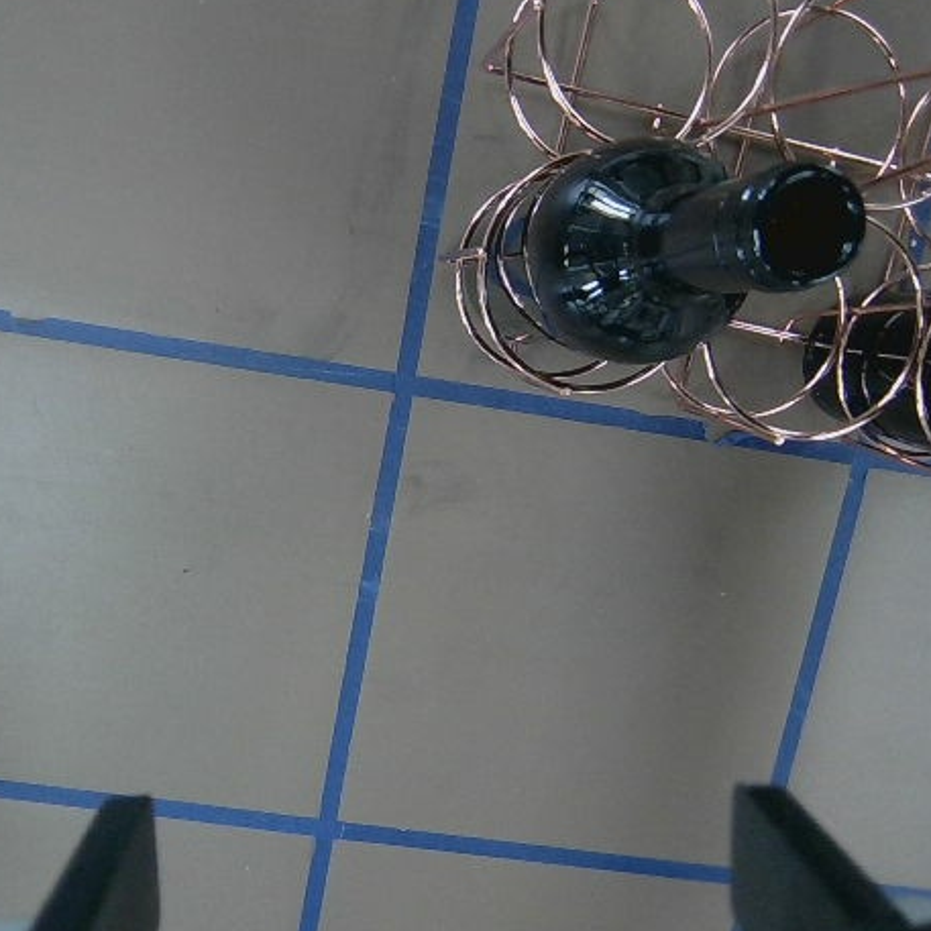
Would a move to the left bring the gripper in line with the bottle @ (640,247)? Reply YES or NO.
NO
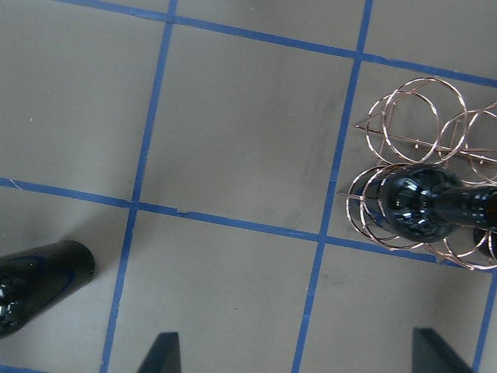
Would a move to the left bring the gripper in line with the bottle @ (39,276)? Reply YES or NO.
YES
